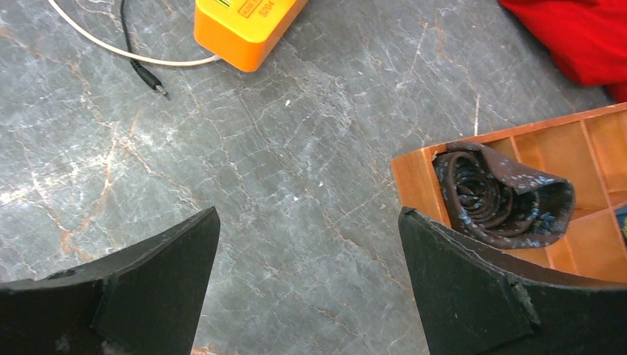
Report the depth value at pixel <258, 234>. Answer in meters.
0.243 meters
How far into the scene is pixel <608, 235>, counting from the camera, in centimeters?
28.2 centimeters
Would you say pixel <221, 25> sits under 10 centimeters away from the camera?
No
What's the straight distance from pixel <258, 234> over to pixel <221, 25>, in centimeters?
14.5 centimeters
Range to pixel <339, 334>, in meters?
0.248 meters
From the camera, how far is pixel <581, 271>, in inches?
12.2 inches
